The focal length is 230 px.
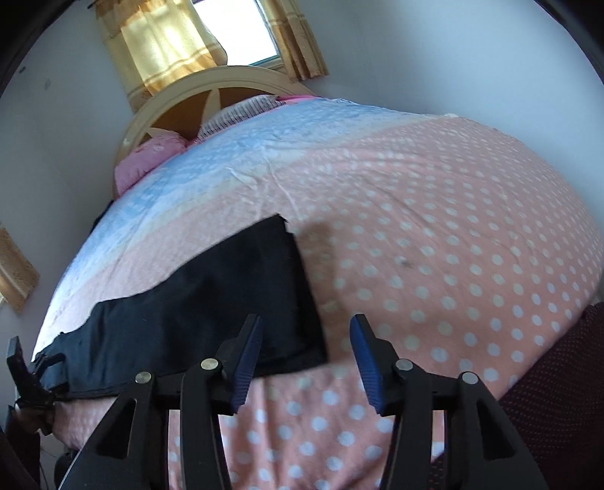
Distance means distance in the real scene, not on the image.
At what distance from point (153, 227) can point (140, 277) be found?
182 mm

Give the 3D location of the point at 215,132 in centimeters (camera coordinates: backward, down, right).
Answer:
(-123.8, -81.7, -57.2)

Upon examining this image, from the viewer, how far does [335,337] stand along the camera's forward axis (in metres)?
0.15

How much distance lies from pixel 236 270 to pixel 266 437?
13.9 centimetres

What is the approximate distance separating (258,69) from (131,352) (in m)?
1.92

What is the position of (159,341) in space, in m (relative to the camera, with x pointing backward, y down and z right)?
(-0.167, 0.073, -0.129)

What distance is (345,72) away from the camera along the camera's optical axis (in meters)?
1.43

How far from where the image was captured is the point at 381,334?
14.4 cm

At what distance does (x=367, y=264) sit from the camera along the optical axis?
0.18 m

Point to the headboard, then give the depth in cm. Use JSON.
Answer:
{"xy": [181, 91], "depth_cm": 122.9}

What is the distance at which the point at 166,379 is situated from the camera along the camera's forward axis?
6.6 cm

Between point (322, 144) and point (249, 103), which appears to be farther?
point (249, 103)

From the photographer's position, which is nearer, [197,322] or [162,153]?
[197,322]

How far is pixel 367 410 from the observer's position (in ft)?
0.38

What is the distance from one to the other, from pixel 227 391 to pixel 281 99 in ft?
5.47

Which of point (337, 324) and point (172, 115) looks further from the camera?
point (172, 115)

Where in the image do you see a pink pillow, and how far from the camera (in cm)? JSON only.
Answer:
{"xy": [151, 158], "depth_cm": 116.1}

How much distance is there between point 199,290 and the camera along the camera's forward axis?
0.19m

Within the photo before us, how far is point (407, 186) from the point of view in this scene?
22.9 centimetres
